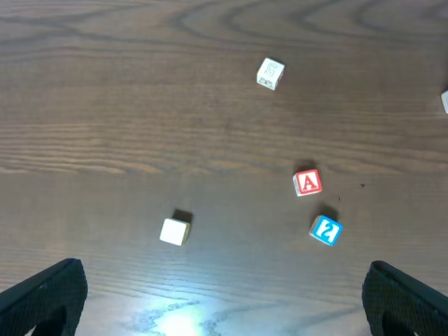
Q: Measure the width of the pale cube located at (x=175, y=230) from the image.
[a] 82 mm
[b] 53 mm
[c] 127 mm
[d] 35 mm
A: [d]
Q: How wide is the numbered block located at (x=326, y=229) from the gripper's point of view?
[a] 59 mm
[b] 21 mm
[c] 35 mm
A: [c]
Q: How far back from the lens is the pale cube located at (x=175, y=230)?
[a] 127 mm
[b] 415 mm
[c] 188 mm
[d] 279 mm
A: [b]
